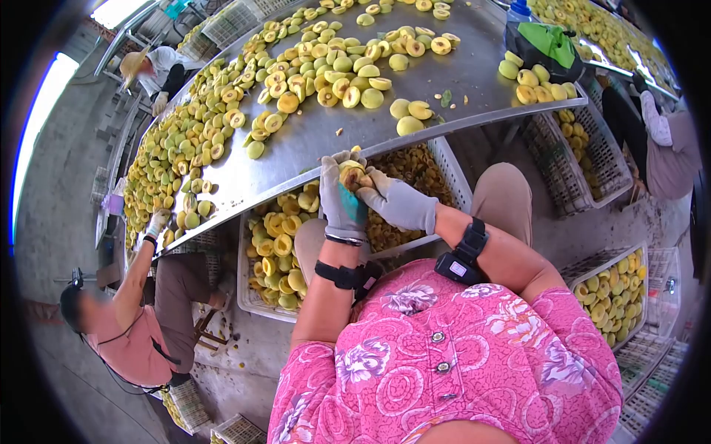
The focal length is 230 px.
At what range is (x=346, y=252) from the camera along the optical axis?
14.48 inches

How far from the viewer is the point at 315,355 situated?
27.8cm

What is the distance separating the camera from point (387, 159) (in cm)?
87.3

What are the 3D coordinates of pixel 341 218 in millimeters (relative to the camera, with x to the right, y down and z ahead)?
(-31, -12, 354)

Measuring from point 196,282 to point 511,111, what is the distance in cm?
128.2

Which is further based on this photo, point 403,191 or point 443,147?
point 443,147

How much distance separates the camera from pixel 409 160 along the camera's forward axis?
823 mm

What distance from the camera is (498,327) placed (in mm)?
188

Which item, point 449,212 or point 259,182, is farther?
point 259,182

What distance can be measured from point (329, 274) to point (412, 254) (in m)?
0.60

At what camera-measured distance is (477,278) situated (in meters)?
0.31

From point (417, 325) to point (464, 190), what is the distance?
0.47m

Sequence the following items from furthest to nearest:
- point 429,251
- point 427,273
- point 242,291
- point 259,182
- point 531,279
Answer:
point 429,251
point 242,291
point 259,182
point 427,273
point 531,279

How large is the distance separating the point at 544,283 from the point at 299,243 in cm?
50.7

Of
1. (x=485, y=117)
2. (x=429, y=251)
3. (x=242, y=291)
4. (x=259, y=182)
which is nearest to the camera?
(x=485, y=117)

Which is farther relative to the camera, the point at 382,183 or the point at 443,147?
the point at 443,147

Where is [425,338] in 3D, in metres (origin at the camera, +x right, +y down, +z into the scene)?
(0.070, 0.123, 0.223)

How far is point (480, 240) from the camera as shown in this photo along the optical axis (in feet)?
0.97

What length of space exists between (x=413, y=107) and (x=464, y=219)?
31.8 centimetres

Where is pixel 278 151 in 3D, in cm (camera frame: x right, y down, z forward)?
(-24.1, -21.9, 60.3)

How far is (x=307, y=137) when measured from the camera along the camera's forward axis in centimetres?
57.9

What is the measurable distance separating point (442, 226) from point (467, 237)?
0.04 m

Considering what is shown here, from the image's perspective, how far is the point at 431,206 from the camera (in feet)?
1.06
